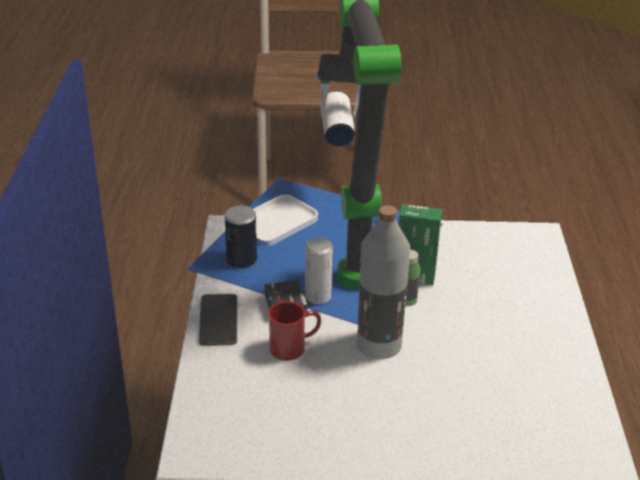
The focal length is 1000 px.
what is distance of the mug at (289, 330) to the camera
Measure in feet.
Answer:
6.0 feet
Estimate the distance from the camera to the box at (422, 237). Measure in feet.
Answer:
6.6 feet
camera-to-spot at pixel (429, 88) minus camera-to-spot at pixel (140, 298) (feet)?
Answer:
4.1 feet
